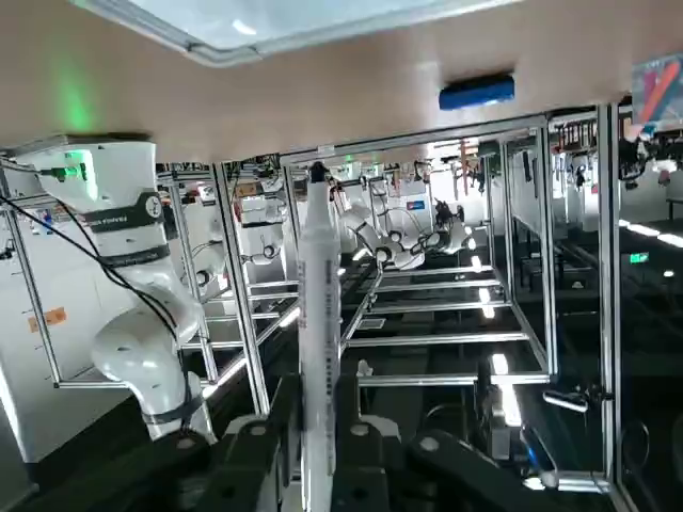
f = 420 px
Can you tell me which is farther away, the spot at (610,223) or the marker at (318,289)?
The spot at (610,223)
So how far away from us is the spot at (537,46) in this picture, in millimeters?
461 mm
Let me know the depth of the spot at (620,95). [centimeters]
98.6 cm
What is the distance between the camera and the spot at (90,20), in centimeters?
25.2 cm
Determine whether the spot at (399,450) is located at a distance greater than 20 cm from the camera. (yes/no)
No
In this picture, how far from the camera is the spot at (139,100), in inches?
18.2 in
